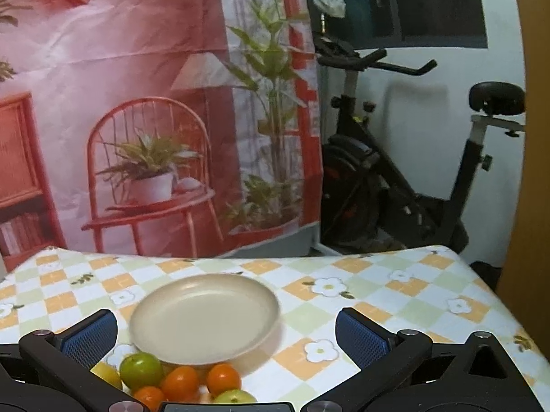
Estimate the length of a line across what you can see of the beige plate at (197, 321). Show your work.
Actual size ≈ 19.6 cm
Edge pixels: (130, 334), (279, 304)
Size in the image = √((279 − 130)² + (334 − 304)²) = 152 px
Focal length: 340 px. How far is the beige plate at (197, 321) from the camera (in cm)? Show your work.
Distance = focal length × actual size ÷ size in the image = 340 × 19.6 ÷ 152 = 43.8 cm
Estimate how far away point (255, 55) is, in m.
1.083
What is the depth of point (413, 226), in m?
1.143
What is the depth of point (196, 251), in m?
1.208
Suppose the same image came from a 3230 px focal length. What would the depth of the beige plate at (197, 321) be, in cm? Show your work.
Distance = focal length × actual size ÷ size in the image = 3230 × 19.6 ÷ 152 = 416.5 cm
